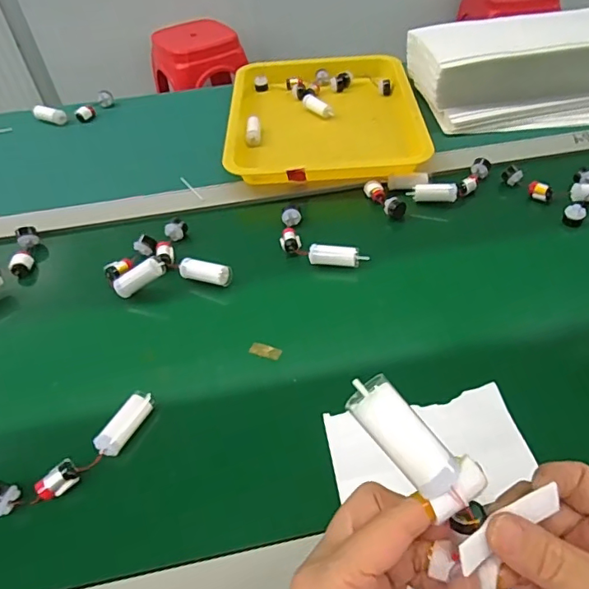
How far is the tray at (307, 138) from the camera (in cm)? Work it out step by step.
Edge pixels: (222, 150), (431, 137)
True size ≈ 30.3 cm
Size in pixels = √((431 - 222)² + (150 - 137)²) = 209 px
Focal length ≈ 520 px
Depth = focal length × true size / size in pixels = 520 × 30.3 / 209 = 75.4 cm
